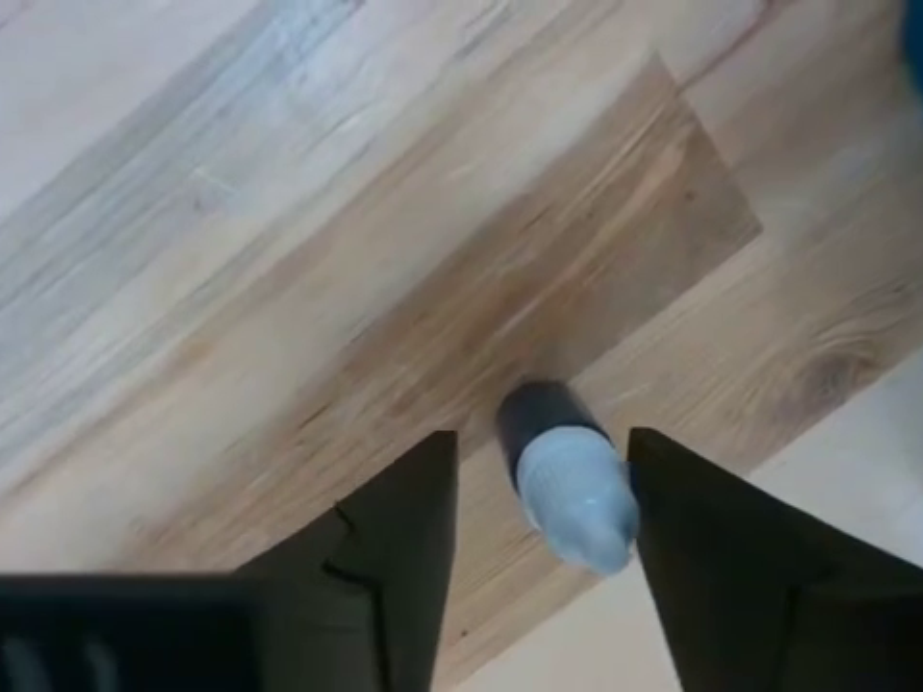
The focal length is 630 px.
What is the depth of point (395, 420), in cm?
12.5
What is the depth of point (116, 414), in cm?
11.8
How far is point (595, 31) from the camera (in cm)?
11.1
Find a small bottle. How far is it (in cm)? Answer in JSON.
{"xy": [566, 462], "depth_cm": 9.6}
